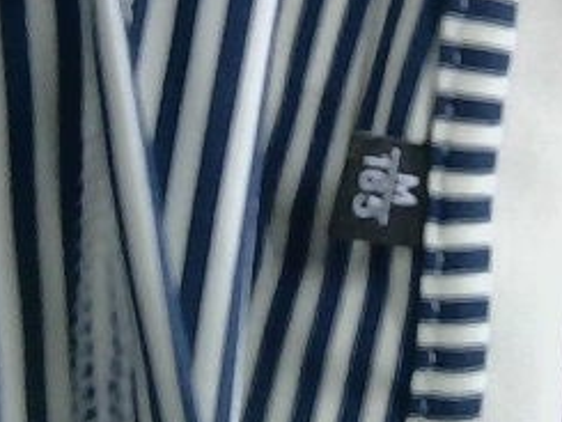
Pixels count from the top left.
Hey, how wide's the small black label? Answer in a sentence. A grasp on the small black label requires a jaw opening of about 11 millimeters.
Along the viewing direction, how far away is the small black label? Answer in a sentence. The distance between the lens and the small black label is 139 millimeters.
